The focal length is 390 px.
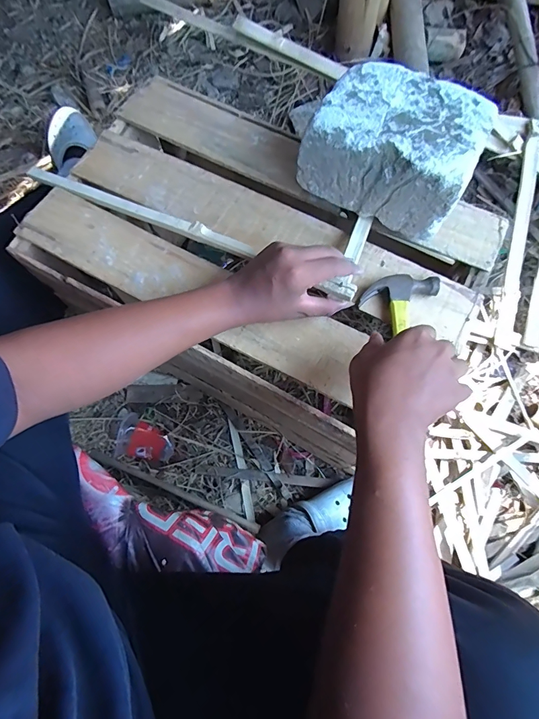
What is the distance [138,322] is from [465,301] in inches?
15.46

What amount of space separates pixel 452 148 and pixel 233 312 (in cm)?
30.6

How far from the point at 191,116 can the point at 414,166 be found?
360 millimetres

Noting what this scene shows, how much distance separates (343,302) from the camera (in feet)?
1.47

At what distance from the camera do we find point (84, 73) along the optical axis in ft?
3.21

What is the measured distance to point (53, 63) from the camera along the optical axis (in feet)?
3.34

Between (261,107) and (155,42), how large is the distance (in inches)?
13.06

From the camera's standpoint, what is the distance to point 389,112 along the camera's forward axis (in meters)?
0.46

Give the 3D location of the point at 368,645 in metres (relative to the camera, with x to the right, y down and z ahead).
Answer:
(0.061, 0.177, 0.240)

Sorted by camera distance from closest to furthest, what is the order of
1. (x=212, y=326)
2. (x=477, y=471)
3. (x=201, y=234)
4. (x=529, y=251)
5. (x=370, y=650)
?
(x=370, y=650)
(x=212, y=326)
(x=201, y=234)
(x=477, y=471)
(x=529, y=251)

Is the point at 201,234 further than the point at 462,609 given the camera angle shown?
Yes

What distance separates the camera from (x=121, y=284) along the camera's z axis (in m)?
0.50

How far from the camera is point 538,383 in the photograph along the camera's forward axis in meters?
0.80

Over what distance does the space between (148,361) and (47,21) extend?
1203 millimetres

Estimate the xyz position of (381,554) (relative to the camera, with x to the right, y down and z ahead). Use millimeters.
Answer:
(75, 131, 260)

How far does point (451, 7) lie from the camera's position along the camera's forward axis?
0.96 metres

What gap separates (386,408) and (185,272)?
0.32 meters

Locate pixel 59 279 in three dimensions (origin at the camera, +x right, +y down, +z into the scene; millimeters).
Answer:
(-279, -106, 515)

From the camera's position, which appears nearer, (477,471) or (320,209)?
(320,209)

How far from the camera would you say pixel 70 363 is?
37.2 cm

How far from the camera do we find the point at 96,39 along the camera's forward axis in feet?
3.36

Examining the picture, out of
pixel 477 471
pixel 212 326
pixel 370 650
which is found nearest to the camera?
pixel 370 650
